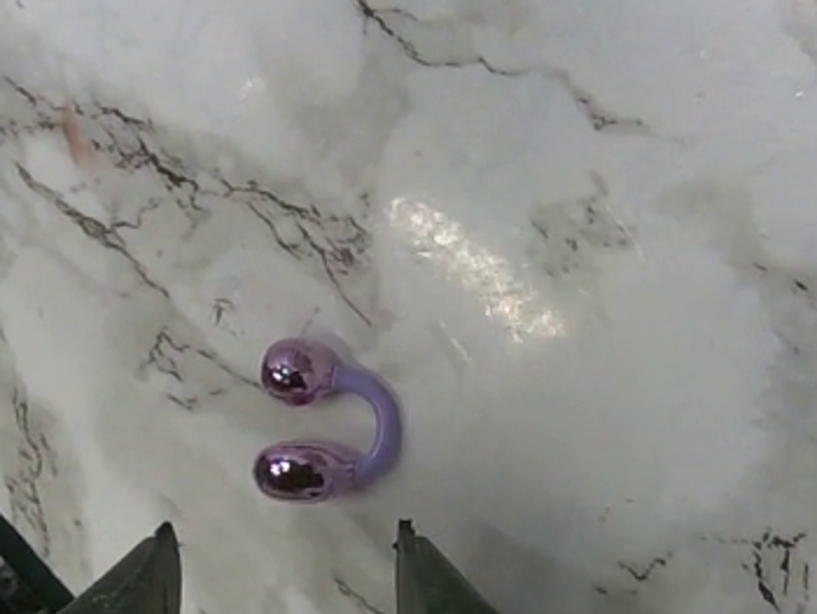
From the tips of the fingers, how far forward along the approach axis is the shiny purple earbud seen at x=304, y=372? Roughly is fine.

3cm.

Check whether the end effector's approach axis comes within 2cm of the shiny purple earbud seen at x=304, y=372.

Yes.

